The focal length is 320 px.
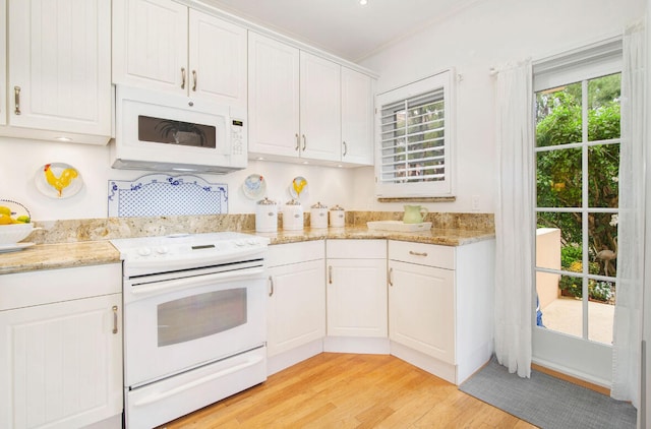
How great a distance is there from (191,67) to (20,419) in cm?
194

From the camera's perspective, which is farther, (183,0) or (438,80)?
(438,80)

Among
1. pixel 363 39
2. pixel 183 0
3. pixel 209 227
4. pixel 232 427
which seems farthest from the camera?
pixel 363 39

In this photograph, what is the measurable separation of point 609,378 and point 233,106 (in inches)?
112

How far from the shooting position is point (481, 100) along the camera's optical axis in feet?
7.67

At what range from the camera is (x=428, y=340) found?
6.69 ft

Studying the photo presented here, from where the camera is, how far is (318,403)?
177 centimetres

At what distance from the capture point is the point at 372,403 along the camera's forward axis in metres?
1.76

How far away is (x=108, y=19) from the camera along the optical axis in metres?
1.74

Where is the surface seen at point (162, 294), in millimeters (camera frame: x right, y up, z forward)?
(-801, -392, 1556)

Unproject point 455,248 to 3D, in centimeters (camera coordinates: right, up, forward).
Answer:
(77, -20, 188)

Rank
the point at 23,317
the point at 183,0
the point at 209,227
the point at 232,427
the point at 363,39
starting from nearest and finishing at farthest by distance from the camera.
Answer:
1. the point at 23,317
2. the point at 232,427
3. the point at 183,0
4. the point at 209,227
5. the point at 363,39

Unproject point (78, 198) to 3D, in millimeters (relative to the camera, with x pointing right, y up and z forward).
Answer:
(-1504, 96, 1935)

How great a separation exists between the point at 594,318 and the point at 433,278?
3.23 feet

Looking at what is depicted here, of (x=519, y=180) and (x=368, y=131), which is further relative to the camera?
(x=368, y=131)

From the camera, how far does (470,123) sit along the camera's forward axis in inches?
94.7

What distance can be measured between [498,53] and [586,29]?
0.50m

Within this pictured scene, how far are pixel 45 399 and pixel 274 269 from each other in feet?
3.87

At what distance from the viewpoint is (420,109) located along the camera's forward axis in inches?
107

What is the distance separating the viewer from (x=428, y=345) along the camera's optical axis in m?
2.04

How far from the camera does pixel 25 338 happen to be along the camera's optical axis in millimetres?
1291

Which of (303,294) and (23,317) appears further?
(303,294)

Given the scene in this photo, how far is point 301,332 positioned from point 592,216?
6.48 ft
